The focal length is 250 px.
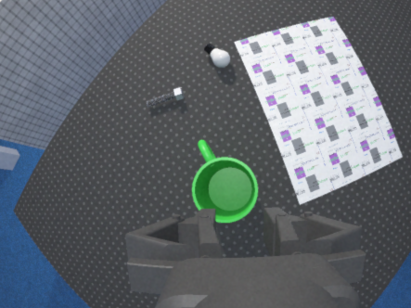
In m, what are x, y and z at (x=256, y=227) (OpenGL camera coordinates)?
(0.076, -0.113, -0.360)

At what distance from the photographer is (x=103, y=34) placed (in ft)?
2.438

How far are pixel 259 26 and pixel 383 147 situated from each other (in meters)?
0.309

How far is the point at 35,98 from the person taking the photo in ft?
2.206

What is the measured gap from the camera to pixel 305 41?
38.6 cm

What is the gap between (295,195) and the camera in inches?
14.05

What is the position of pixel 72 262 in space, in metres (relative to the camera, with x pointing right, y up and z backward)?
(-0.260, -0.207, -0.399)

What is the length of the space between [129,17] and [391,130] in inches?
34.50

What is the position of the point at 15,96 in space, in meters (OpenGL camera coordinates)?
(-0.590, 0.167, -0.594)

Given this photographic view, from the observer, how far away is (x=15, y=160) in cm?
138.7

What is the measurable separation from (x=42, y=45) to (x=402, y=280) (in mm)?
1920

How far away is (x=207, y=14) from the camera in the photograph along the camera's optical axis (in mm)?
423

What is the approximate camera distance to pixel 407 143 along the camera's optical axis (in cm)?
33.4

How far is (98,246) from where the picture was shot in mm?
394

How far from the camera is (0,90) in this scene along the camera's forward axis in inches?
20.92
